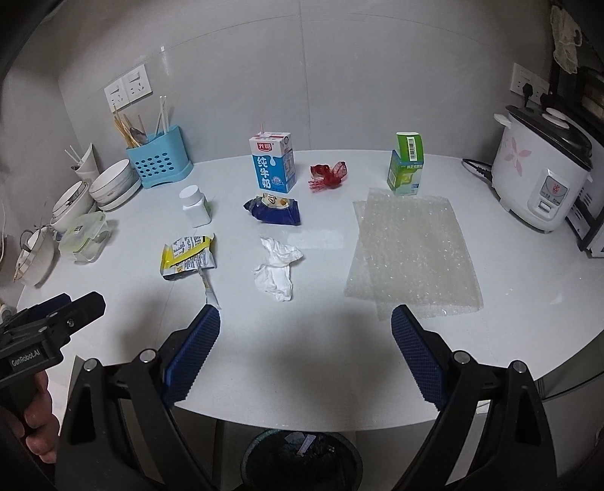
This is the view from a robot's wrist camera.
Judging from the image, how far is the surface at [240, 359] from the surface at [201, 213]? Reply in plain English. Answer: The distance separating the surface at [240, 359] and the surface at [201, 213] is roughly 25.2 centimetres.
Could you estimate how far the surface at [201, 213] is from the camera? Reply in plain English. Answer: Along the camera's viewing axis, the surface at [201, 213] is 37.2 centimetres out.
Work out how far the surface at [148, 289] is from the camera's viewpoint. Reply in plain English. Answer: The camera sees the surface at [148, 289] at a depth of 30.7 centimetres.
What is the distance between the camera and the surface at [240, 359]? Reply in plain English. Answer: Measured from the camera, the surface at [240, 359] is 23.8 centimetres away.
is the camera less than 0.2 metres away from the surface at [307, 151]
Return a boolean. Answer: False
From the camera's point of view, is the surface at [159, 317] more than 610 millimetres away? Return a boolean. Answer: False
